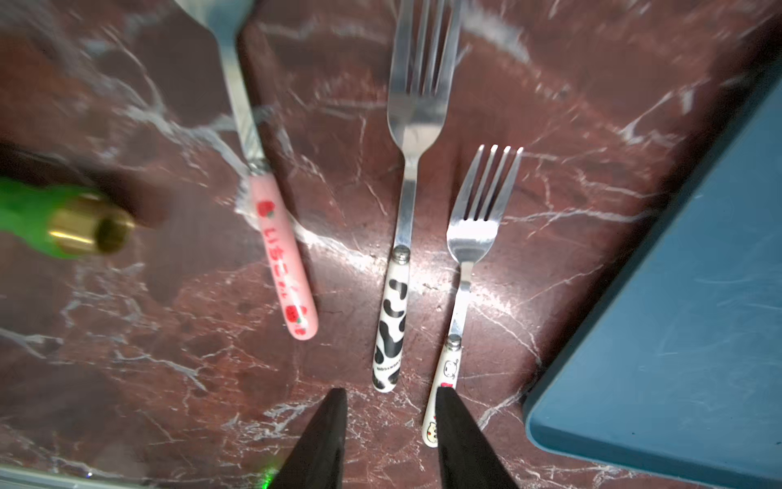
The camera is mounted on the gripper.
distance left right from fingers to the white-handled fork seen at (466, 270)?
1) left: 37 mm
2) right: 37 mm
2) right: 37 mm
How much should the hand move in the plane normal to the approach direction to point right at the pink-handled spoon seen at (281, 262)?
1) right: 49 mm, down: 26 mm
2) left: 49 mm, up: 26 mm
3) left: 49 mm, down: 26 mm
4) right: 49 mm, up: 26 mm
2) left: 49 mm, up: 26 mm
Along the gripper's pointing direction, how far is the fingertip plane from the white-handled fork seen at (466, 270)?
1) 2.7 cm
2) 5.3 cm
2) 5.3 cm
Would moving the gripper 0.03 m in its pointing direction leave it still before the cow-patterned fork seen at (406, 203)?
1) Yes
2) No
1) Yes
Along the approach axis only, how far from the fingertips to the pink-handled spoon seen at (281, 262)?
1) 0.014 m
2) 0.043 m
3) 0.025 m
2) 0.043 m
